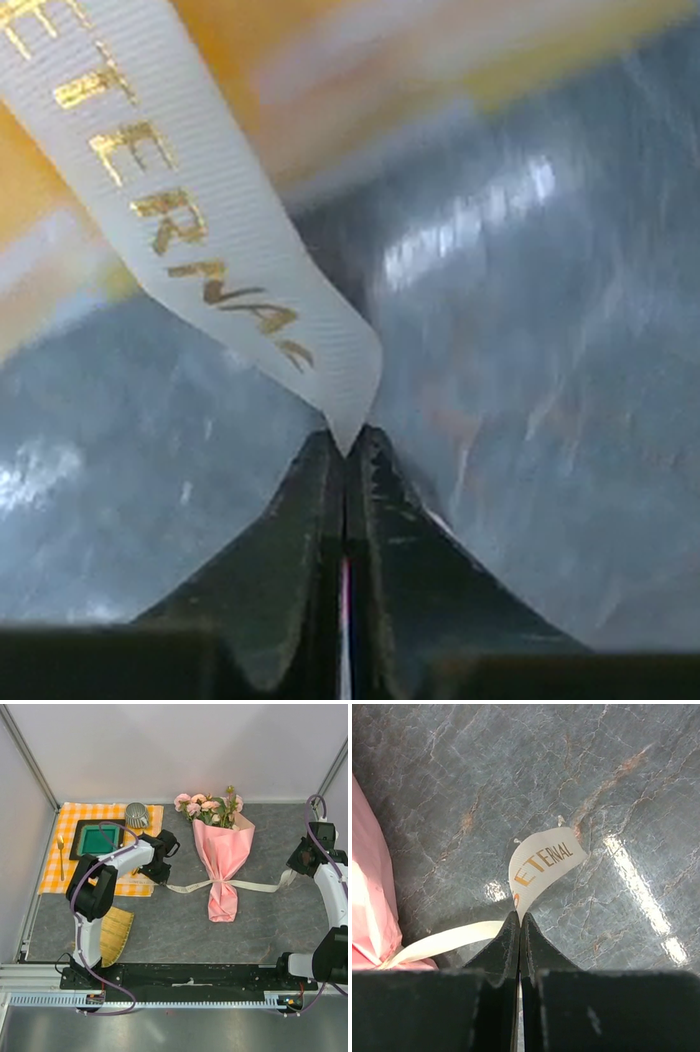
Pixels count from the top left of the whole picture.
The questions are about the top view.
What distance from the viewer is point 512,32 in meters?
0.110

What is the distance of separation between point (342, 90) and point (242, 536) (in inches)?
1.98

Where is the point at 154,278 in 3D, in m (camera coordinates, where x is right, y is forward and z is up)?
(-0.025, 0.125, 0.009)

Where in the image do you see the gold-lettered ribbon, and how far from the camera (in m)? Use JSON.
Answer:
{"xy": [36, 49], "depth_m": 0.103}

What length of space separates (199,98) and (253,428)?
0.206 feet

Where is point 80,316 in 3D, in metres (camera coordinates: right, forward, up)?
(-0.036, 0.132, 0.004)

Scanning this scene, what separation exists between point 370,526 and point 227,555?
16 millimetres

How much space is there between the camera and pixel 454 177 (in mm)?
128

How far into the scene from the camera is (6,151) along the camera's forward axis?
0.112 meters

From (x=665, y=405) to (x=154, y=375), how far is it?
0.266 feet

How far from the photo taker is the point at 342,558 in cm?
10.2

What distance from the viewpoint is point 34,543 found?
0.171 m

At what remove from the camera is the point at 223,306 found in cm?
13.0

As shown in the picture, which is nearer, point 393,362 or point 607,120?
point 607,120

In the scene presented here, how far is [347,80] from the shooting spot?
11.1 centimetres

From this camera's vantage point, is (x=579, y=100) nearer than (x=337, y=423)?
Yes

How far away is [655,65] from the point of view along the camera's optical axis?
119 mm
